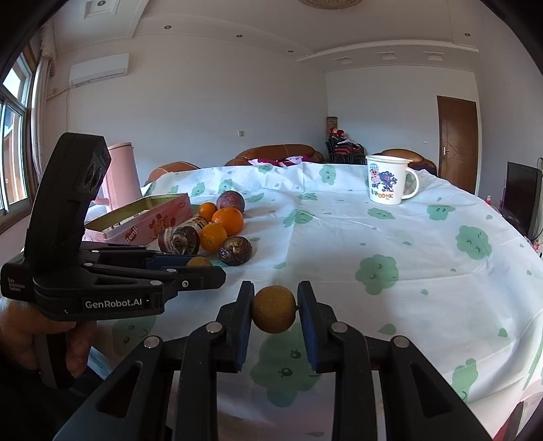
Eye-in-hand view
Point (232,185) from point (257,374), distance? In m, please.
~0.523 m
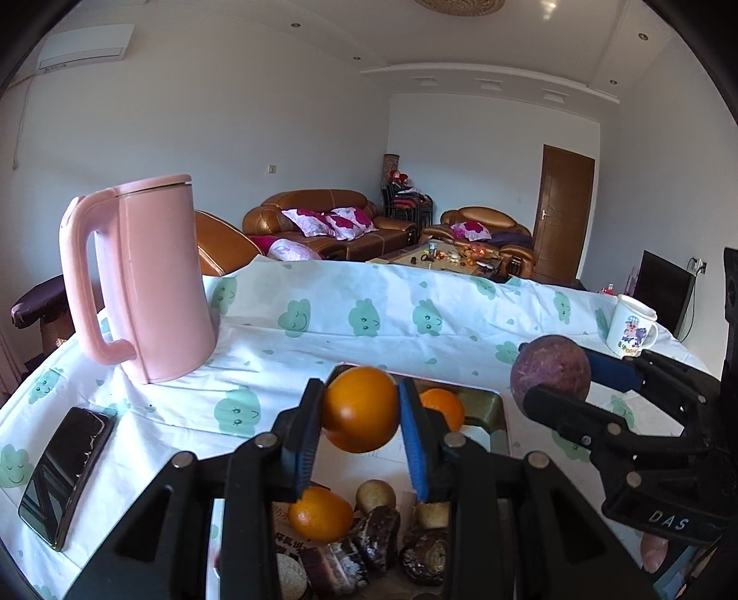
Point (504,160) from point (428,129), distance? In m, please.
~1.337 m
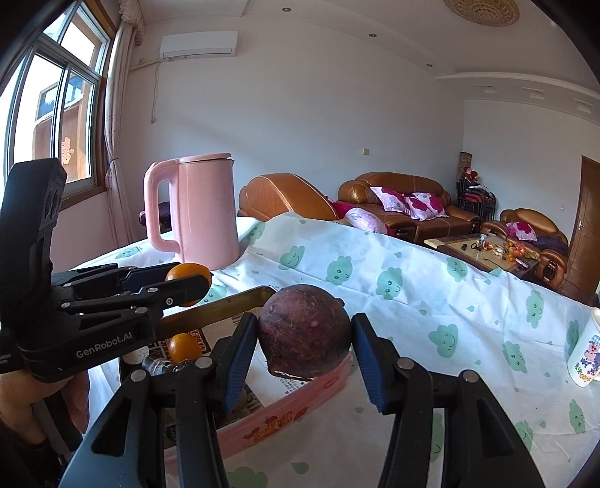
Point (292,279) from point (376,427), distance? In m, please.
~0.274 m
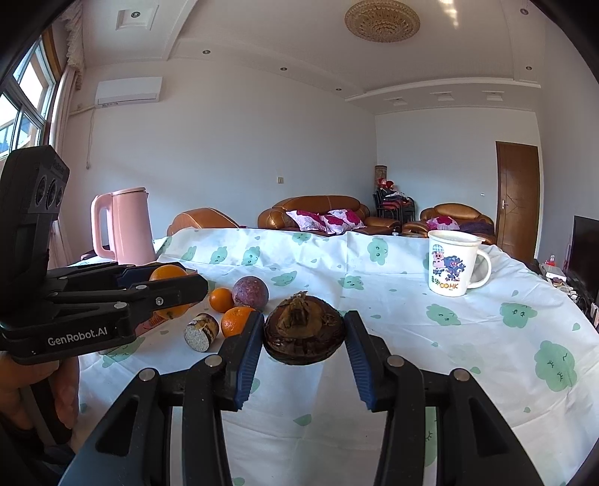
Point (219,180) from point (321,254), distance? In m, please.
~2.486 m
